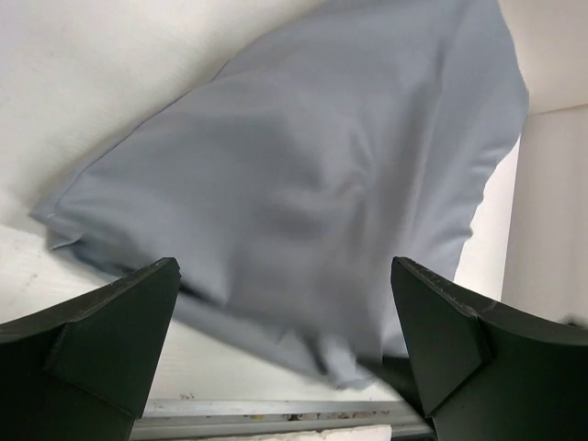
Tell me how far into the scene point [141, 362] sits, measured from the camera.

around 116 mm

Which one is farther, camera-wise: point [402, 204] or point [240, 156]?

point [402, 204]

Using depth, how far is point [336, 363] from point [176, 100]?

around 300 mm

